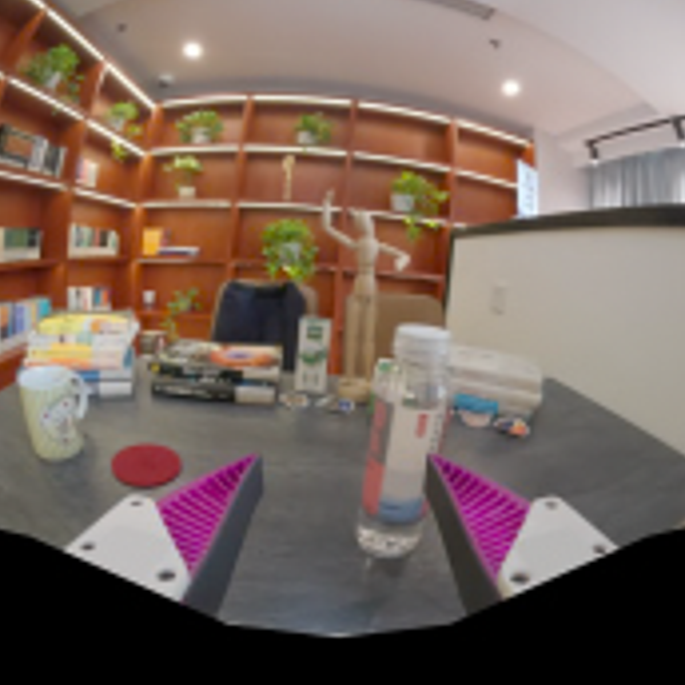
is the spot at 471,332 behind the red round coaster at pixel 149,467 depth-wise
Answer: Yes
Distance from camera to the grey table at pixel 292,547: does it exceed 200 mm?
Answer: Yes
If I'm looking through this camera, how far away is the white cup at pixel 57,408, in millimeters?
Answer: 278
